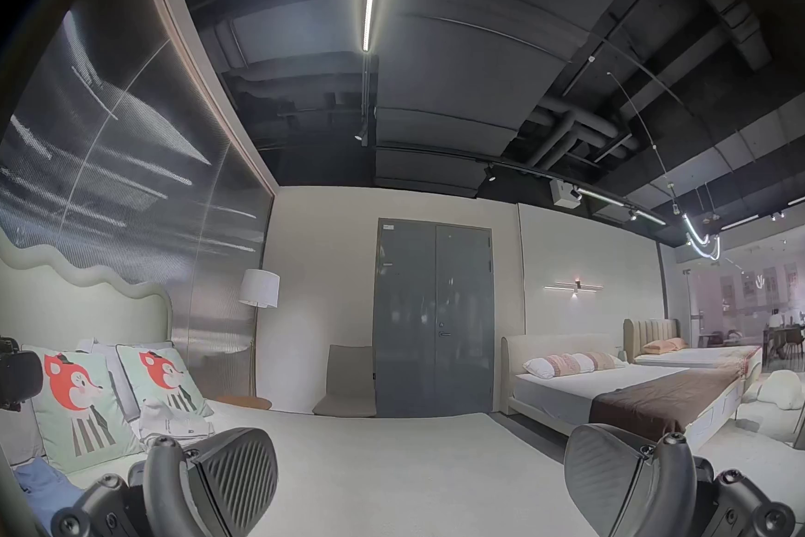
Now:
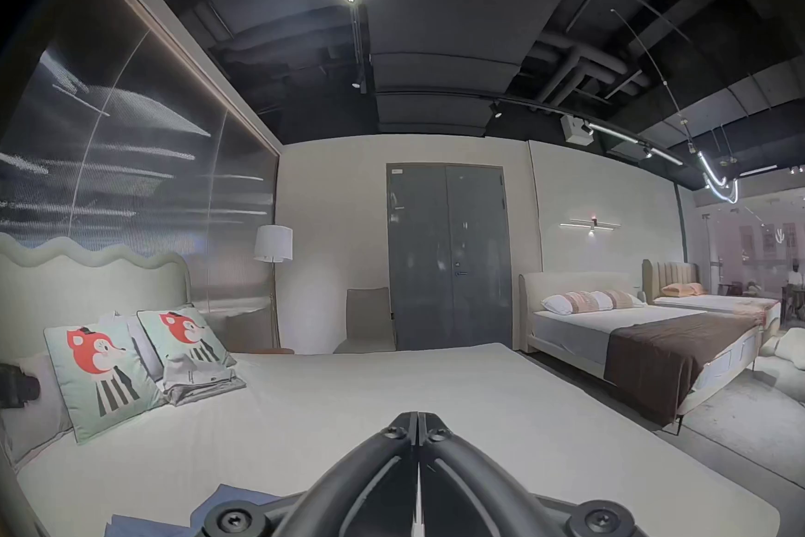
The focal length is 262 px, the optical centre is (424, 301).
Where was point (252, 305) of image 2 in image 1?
[232, 343]
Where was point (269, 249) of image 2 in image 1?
[254, 294]
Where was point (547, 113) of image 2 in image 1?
[537, 177]
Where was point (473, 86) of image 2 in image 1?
[470, 148]
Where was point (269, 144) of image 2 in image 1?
[266, 182]
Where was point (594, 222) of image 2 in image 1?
[577, 285]
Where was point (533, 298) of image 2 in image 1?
[515, 361]
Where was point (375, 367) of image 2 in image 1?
[358, 436]
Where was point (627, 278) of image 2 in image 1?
[608, 338]
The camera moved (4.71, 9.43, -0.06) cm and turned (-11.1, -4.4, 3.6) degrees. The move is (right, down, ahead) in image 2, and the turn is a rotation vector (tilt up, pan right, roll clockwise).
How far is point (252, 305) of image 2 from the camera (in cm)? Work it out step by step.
Same point in image 1: (232, 343)
Lens distortion: too large to triangulate
Depth ≈ 222.5 cm
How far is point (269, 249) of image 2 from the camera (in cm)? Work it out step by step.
Same point in image 1: (254, 294)
Lens distortion: too large to triangulate
Depth ≈ 200.0 cm
